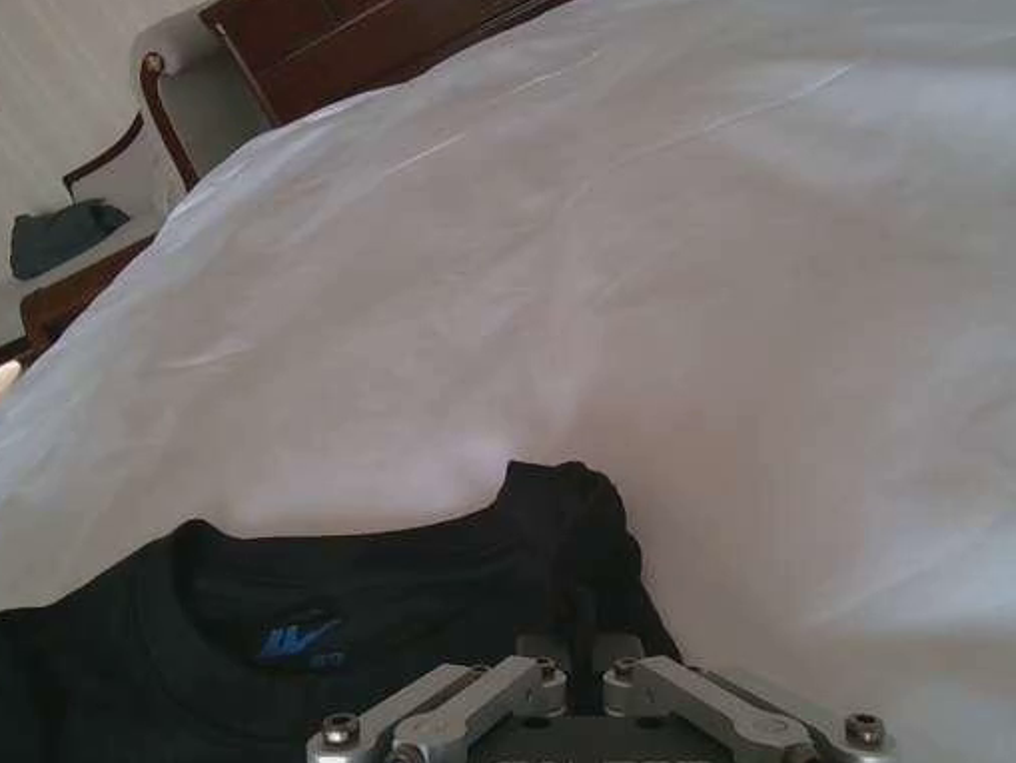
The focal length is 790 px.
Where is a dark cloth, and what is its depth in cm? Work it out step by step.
Position in the image: (46, 242)
Edges: (11, 253), (115, 208)
Size in pixels = √((115 − 11)² + (253 − 208)²) = 113 px
Physical size ≈ 44.0 cm
Depth = focal length × physical size / size in pixels = 790 × 44.0 / 113 = 307.6 cm
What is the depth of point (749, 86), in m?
0.461
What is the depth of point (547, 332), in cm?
36.9
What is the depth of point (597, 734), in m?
0.137
